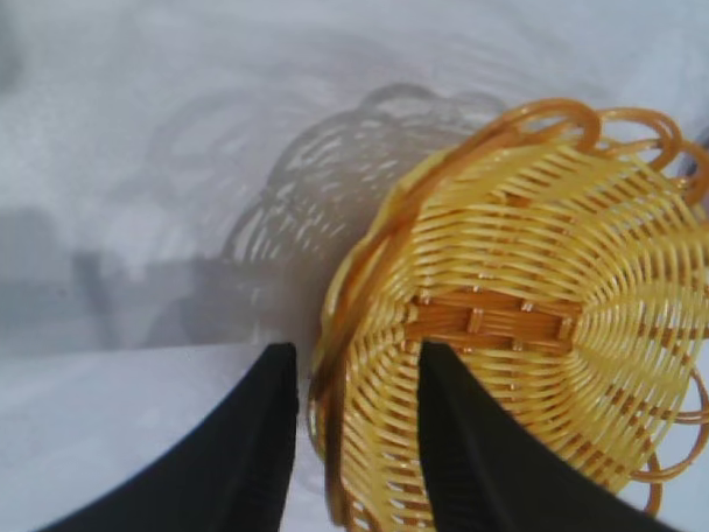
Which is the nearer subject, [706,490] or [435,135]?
[435,135]

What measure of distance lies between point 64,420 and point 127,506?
0.102 m

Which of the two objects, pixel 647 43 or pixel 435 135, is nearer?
pixel 435 135

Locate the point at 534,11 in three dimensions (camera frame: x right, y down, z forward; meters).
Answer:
(0.069, -0.097, 0.229)

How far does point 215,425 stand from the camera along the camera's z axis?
0.089 meters

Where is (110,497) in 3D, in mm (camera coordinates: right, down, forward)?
(-28, 27, 71)

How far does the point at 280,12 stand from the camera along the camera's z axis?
6.72 inches

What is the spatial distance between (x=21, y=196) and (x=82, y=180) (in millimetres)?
14

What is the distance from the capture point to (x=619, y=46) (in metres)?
0.261

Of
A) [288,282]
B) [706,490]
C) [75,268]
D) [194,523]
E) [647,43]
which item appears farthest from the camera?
[706,490]

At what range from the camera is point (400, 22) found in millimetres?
194

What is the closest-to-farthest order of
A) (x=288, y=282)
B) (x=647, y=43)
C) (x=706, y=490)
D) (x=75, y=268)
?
(x=75, y=268)
(x=288, y=282)
(x=647, y=43)
(x=706, y=490)

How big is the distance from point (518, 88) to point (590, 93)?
0.146 ft

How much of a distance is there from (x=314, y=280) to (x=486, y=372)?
0.219ft

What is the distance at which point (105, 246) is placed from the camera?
155mm

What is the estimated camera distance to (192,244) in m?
0.168

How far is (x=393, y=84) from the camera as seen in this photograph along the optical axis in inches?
7.77

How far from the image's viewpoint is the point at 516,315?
0.204 m

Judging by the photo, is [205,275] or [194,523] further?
[205,275]

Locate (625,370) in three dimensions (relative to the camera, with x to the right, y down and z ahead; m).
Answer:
(0.098, 0.037, 0.218)

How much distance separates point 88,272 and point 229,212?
0.132ft

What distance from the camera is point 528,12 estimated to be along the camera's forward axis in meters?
0.227

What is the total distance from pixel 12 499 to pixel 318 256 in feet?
0.340
